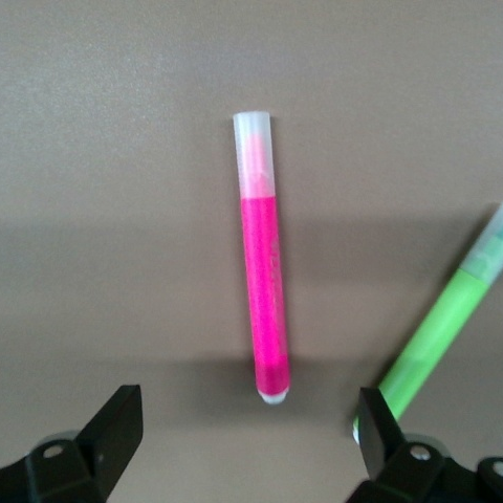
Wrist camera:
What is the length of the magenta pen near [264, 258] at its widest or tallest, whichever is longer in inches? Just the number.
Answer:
5.2
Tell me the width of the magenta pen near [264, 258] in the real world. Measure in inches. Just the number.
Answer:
0.6
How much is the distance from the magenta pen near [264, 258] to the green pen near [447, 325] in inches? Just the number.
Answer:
3.4
